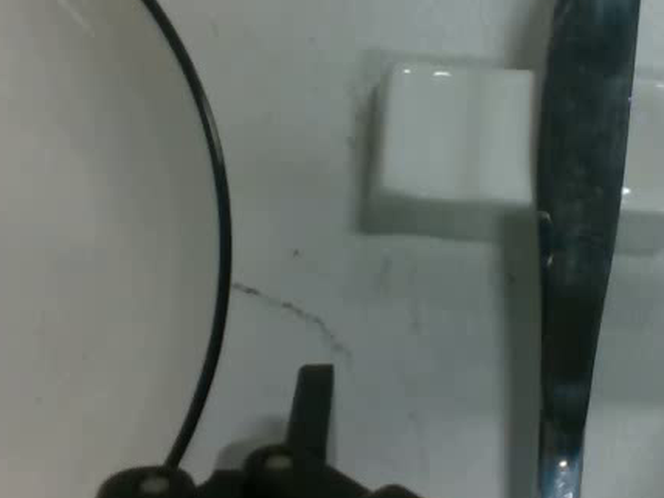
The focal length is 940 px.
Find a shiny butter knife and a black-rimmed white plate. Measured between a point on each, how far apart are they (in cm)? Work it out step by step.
Shiny butter knife: at (585, 191), depth ~ 19.4 cm
Black-rimmed white plate: at (24, 239), depth ~ 20.7 cm
Gap across the image ~ 12.1 cm
Depth gap = 20.7 - 19.4 = 1.3 cm
Total distance = sqrt(gap across the image**2 + depth gap**2) = sqrt(12.1**2 + 1.3**2) = 12.2 cm
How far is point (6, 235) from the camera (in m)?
0.207
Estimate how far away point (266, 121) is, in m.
0.214
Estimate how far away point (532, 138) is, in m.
0.198
